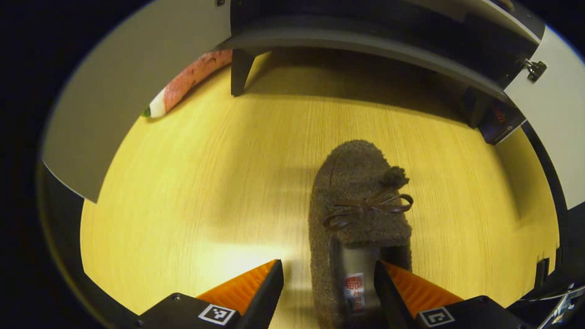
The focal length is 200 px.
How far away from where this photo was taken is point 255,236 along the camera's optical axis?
0.200m

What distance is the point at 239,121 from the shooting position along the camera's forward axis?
0.297 m

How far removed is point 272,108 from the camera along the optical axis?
31.0cm

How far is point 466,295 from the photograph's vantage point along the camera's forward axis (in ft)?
0.400

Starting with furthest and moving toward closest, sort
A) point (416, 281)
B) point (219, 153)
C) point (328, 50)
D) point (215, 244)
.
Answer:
point (328, 50), point (219, 153), point (215, 244), point (416, 281)

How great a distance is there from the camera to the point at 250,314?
0.236 ft

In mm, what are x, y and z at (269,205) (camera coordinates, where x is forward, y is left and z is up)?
(220, 27, -52)

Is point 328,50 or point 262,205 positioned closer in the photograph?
point 262,205

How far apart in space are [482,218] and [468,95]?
332mm

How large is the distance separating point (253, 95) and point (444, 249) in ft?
1.317

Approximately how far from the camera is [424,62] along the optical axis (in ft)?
0.633

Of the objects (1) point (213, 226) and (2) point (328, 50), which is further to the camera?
(2) point (328, 50)

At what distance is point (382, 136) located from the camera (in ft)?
0.894

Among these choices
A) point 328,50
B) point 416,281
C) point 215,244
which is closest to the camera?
point 416,281

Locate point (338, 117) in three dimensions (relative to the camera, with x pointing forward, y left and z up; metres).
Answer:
(0.294, -0.069, 0.084)

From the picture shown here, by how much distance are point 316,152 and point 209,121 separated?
0.189 meters

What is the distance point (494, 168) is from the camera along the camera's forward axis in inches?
9.18

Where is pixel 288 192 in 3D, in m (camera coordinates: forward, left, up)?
(0.227, 0.005, -0.036)

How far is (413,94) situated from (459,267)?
0.384m

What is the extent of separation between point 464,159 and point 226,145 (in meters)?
0.389

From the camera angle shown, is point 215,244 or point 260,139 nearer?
point 215,244

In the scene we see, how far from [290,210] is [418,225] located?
0.156 metres

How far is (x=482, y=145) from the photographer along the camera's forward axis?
26.5cm
